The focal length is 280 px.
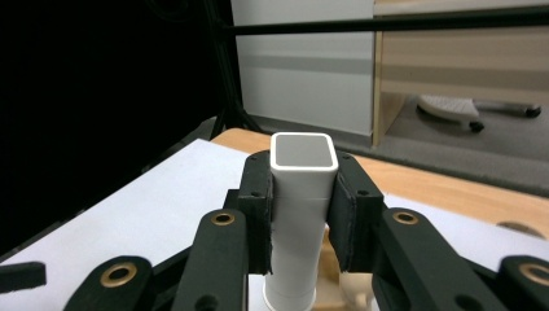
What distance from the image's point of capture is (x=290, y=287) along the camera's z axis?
127mm

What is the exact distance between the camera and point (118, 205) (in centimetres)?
46.0

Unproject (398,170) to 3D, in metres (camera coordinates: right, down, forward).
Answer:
(0.201, 0.025, 0.455)

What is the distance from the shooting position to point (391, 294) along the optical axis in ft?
0.218

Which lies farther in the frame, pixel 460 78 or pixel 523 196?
pixel 460 78

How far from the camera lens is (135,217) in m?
0.430

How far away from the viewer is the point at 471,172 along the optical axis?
49.72 inches

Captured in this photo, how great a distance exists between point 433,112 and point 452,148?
0.290 m

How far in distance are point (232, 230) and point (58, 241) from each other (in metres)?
0.474

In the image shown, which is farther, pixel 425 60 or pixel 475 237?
pixel 425 60

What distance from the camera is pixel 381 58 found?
1.293 m

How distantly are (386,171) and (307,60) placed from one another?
3.731 feet

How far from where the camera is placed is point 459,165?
4.324 ft

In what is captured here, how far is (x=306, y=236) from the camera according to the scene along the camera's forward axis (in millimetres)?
100

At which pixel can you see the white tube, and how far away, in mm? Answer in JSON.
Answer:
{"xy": [298, 214], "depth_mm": 94}

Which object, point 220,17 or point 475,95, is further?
point 220,17

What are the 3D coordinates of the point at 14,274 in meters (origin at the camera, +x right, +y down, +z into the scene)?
(-0.231, 0.106, 0.250)

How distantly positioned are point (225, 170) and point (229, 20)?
117.2 cm
